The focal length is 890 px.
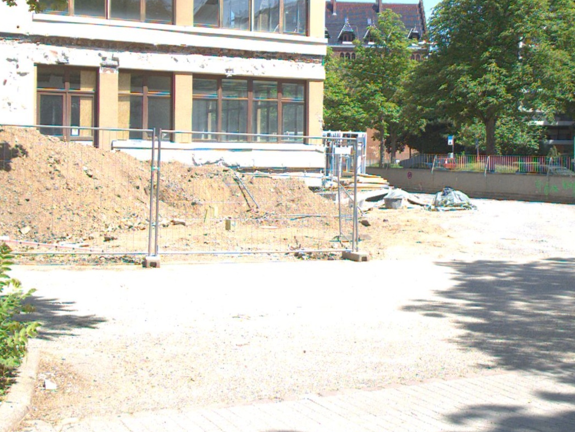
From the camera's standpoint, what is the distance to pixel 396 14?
55.5 meters

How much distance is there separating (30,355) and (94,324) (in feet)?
6.31

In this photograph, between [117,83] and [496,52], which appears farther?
[496,52]

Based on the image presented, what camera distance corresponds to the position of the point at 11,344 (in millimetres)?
6032

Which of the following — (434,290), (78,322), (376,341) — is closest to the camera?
(376,341)

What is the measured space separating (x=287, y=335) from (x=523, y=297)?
380 cm

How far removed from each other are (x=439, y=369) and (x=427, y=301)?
3.53 meters

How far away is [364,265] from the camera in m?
14.3

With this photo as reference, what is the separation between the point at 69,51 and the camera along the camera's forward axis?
105 ft

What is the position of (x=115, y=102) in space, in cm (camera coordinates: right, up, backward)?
(-631, 399, -3286)

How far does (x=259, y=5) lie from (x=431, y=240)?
25.5m

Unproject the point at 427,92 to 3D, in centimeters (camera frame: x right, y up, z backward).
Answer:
(734, 615, -4619)

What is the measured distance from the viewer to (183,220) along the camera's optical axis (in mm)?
20948

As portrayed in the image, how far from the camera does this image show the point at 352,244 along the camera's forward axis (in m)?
17.8

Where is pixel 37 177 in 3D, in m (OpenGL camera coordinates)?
(-5.19, 0.76, -18.73)

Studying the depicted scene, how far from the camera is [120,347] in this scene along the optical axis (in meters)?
7.75

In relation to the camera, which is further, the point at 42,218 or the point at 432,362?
the point at 42,218

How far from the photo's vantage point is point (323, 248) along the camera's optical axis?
17.0 m

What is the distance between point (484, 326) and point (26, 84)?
25458mm

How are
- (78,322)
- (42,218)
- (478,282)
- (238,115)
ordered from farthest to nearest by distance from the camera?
(238,115), (42,218), (478,282), (78,322)

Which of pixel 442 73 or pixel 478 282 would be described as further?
pixel 442 73

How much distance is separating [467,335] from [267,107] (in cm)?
2826

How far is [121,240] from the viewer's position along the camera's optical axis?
56.5ft
